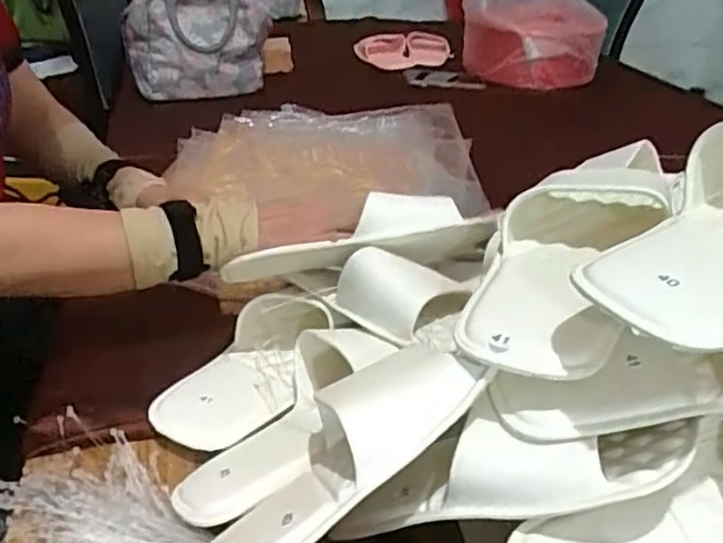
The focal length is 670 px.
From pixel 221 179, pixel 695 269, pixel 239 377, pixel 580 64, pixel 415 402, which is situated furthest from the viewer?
pixel 580 64

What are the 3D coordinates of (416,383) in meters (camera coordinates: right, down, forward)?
(0.031, 0.063, 0.381)

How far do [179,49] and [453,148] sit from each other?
52.0cm

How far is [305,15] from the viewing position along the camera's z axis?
8.040ft

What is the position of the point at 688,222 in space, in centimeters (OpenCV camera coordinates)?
(18.7, -2.8, 38.6)

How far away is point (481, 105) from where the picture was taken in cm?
149.5

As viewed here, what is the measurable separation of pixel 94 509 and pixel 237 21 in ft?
3.33

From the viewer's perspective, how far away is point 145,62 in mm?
1239

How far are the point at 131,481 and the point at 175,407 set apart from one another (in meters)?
0.07

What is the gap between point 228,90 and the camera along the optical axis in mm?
1247

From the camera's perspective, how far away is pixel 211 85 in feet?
4.04

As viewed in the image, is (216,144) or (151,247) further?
(216,144)

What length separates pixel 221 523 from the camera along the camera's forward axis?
40.6 cm

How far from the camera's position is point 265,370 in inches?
22.11

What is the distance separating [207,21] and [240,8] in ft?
0.28

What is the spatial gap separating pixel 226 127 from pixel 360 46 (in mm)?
645

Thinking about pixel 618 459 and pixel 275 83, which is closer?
pixel 618 459

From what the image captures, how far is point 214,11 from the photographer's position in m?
1.26

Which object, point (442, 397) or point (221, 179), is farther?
point (221, 179)

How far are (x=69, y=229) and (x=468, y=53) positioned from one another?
1147mm

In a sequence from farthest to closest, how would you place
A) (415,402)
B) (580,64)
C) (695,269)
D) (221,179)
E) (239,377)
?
1. (580,64)
2. (221,179)
3. (239,377)
4. (415,402)
5. (695,269)

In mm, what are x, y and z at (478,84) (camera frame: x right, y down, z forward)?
(254, -406, 1462)

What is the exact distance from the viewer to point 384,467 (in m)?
0.35
